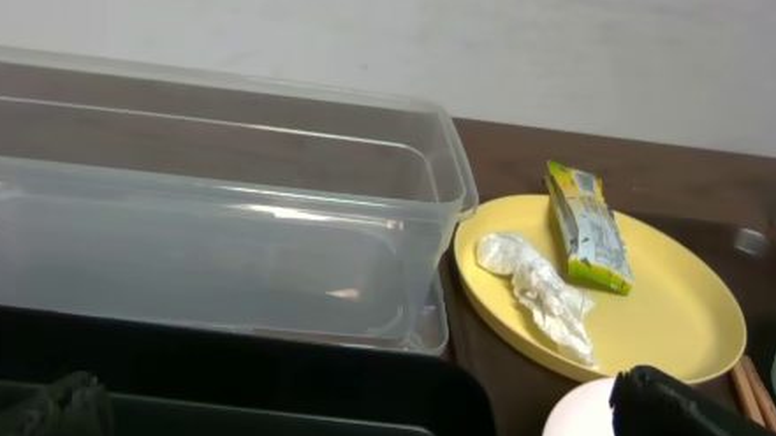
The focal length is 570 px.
In this image, how far are the gripper's fingertips from the black tray at 270,424 in cm?
Answer:
20 centimetres
In this image, how far are the gripper's fingertips from the yellow plate at 667,327 in cm?
Answer:
34 centimetres
